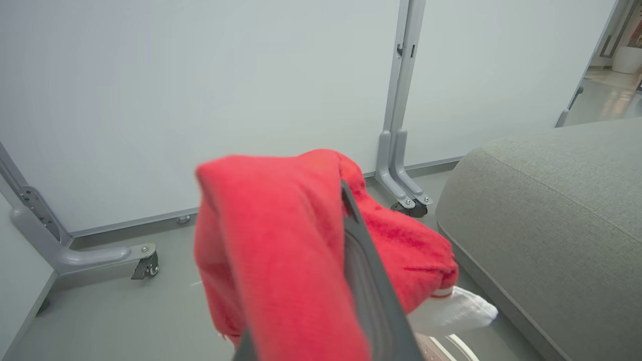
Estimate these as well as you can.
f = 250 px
Relative to the camera, the spot at pixel (158, 183) sits at a depth of 64.1cm.
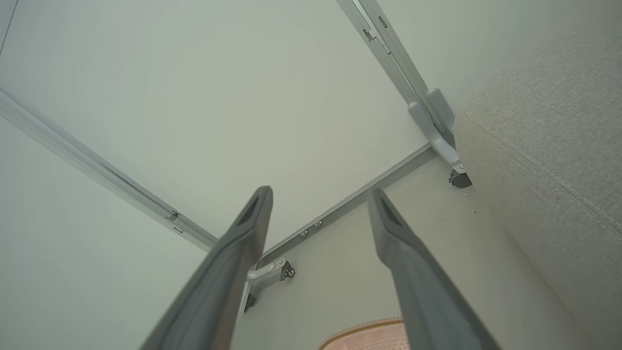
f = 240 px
Relative to the camera, the spot at pixel (495, 92) sits at a depth of 35.3cm.
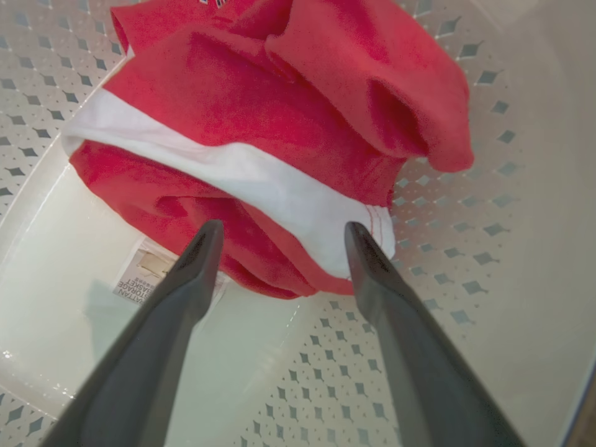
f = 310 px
Relative to the camera, the spot at pixel (55, 48) sits at a depth of 11.6cm.
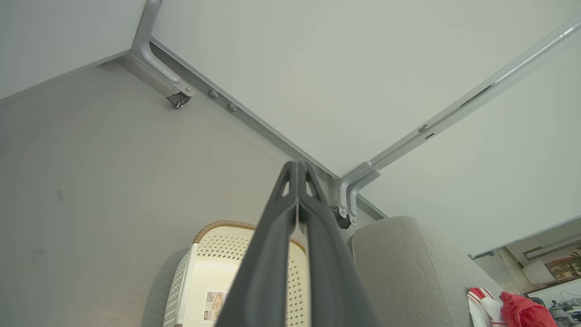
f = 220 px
Relative to the camera, the spot at pixel (66, 101) sits at a depth of 51.3cm.
